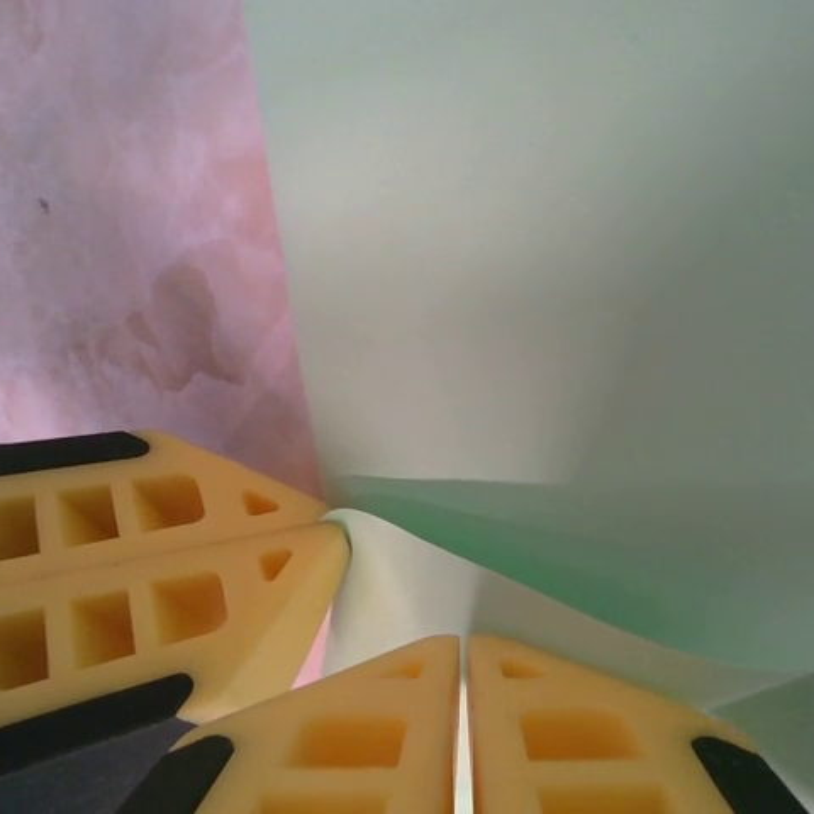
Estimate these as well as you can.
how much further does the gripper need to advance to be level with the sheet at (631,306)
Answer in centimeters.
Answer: 1.0
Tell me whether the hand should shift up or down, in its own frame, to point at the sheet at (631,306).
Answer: up
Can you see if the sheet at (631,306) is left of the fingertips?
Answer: no
